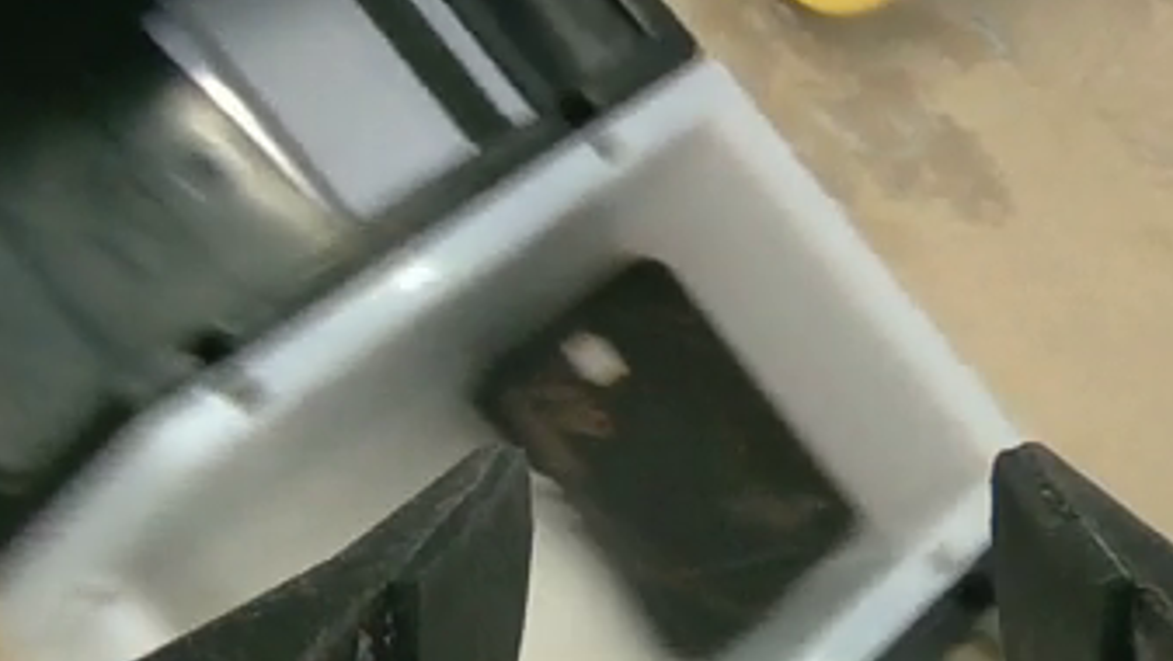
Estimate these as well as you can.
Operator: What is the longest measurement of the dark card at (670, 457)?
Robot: 8.6 cm
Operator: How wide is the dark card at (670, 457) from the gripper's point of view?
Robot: 5.6 cm
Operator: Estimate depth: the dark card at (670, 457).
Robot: 33.3 cm
